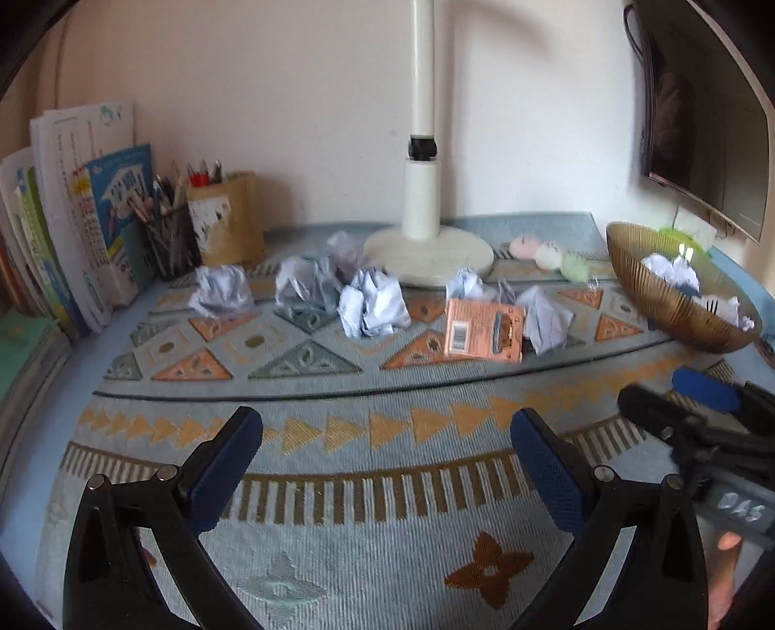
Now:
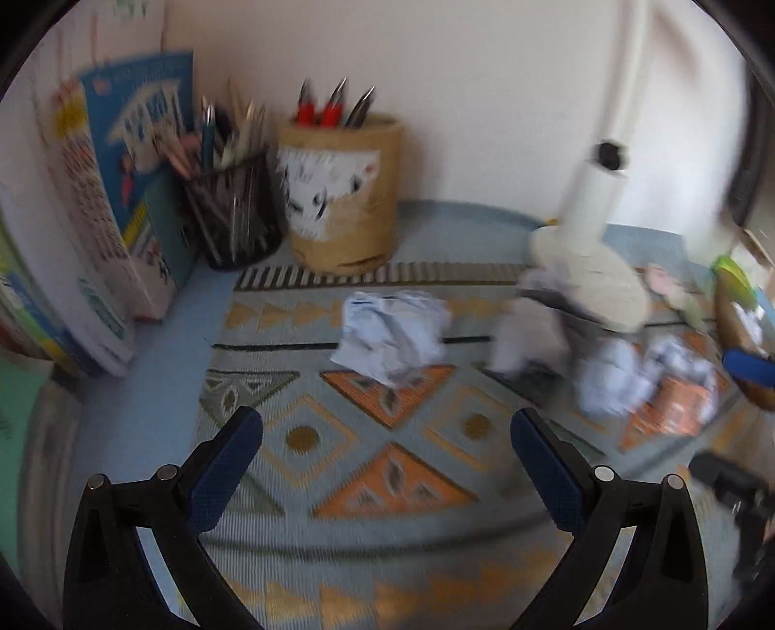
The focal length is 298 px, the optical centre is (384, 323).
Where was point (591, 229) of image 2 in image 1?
[419, 214]
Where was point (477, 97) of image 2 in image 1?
[319, 142]
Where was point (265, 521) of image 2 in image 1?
[131, 383]
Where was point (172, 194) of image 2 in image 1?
[138, 232]
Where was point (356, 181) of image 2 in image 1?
[218, 213]
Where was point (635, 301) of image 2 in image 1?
[470, 262]
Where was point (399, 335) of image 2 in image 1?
[214, 286]
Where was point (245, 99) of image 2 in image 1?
[180, 173]
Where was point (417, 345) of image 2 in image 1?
[223, 291]
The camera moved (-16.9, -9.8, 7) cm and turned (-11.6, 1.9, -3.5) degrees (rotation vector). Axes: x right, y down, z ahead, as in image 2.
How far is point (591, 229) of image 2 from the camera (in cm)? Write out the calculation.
Match in image 1: (419, 214)
Lens distortion: too large to triangulate
Depth by eye: about 23.8 cm
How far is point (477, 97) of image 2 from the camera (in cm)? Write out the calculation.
Match in image 1: (319, 142)
Lens distortion: too large to triangulate
Depth by eye: about 21.1 cm
